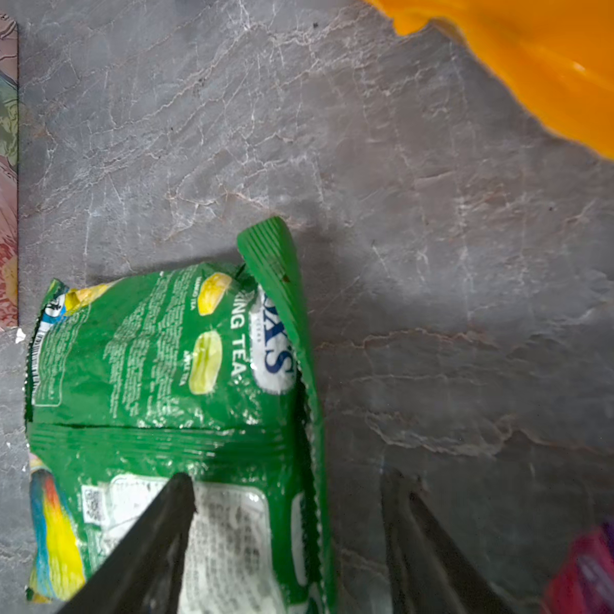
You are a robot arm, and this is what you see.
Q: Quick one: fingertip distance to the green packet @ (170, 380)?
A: 0.045 meters
